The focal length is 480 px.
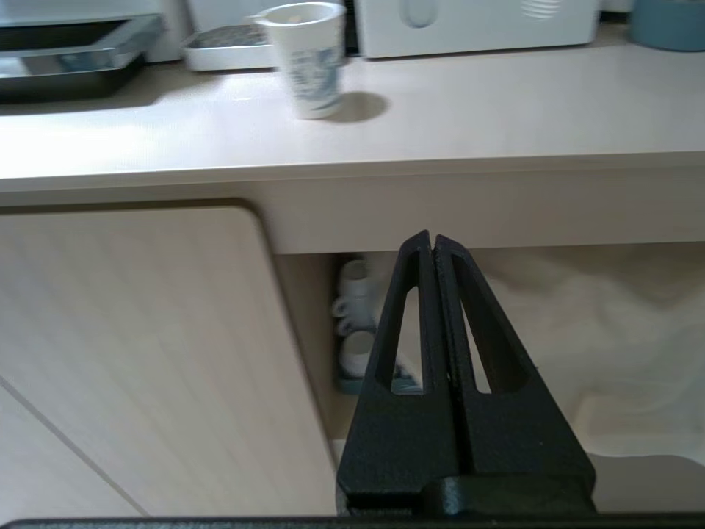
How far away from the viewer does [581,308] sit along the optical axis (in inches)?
25.77

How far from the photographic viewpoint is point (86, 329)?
0.575m

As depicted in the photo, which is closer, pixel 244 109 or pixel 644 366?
pixel 244 109

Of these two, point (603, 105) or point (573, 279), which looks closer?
point (603, 105)

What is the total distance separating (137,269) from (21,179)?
123mm

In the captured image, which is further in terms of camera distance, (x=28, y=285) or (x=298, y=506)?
(x=298, y=506)

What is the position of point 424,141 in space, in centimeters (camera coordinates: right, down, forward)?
(6.5, -10.9, 42.0)

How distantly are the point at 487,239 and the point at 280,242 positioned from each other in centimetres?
20.3

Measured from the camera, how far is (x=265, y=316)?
21.00 inches

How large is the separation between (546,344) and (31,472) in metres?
0.888

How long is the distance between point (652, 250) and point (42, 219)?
2.517 feet

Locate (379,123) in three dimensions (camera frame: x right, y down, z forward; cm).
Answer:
(2.6, -13.4, 45.3)

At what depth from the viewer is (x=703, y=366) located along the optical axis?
0.644 m

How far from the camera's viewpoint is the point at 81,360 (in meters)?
0.620

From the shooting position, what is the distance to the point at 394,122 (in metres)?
0.453

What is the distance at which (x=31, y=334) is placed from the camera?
1.934 ft

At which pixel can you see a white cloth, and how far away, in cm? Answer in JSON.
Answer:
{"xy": [655, 353], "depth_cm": 65.6}

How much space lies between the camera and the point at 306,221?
0.457m
